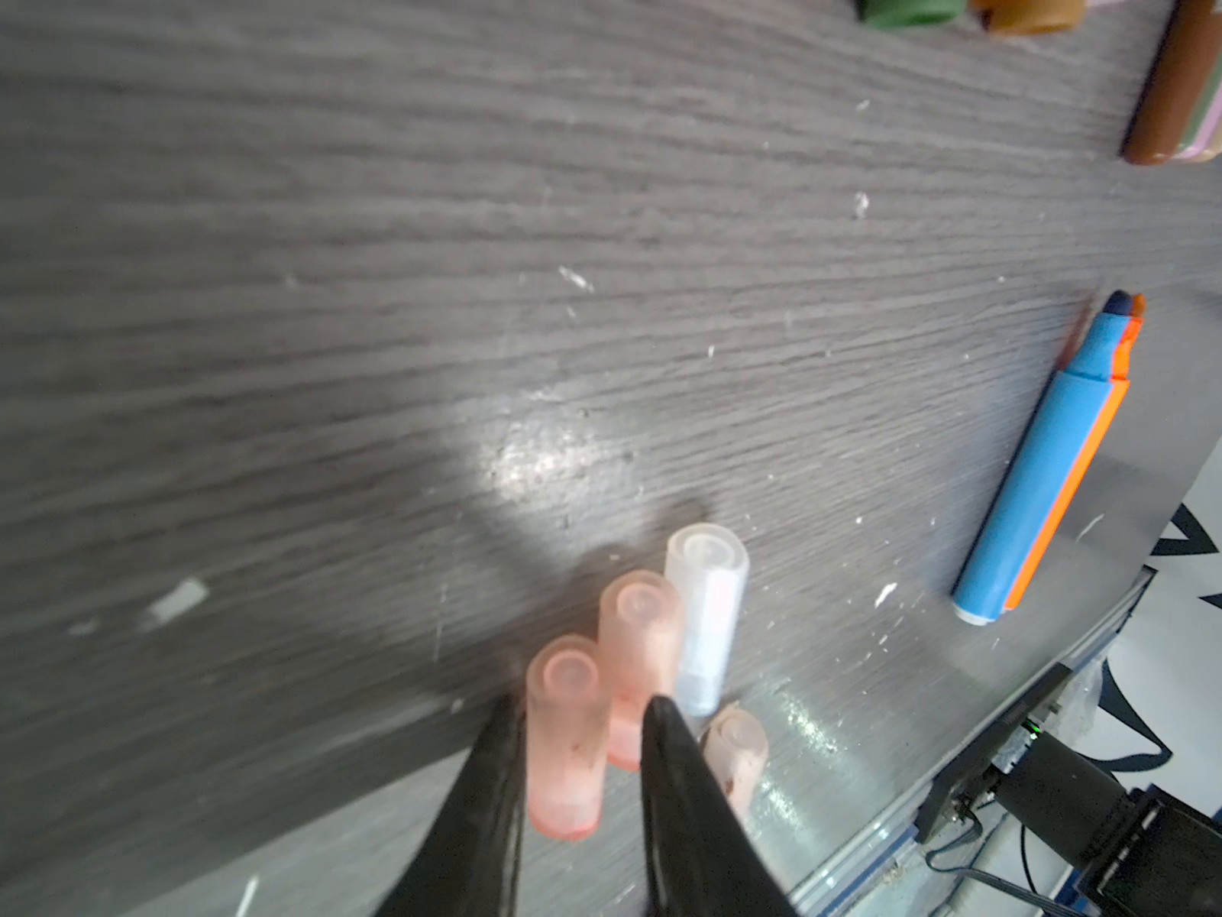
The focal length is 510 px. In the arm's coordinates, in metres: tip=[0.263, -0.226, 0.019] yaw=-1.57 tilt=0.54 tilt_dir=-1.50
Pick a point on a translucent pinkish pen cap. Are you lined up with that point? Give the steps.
Translucent pinkish pen cap: at (570, 689)
Going straight down, the gripper lands at: (576, 734)
Error right in the picture ≈ -0.001 m
Error up in the picture ≈ 0.010 m
Picture right, in the arm's axes = (cos(yaw), sin(yaw)) = (cos(-1.57), sin(-1.57)) = (0.001, -1.000)
Picture up, in the arm's axes = (-sin(yaw), cos(yaw)) = (1.000, 0.001)
Move = error right × picture right + error up × picture up = -0.001 × (0.001, -1.000) + 0.010 × (1.000, 0.001) = (0.010, 0.001) m
Target = tip + move = (0.263, -0.226) + (0.010, 0.001) = (0.273, -0.225) m
Distance to move = √(0.010² + 0.001²) = 0.010 m
Lined up (within 0.02 m)? 0.010 < 0.02, so yes
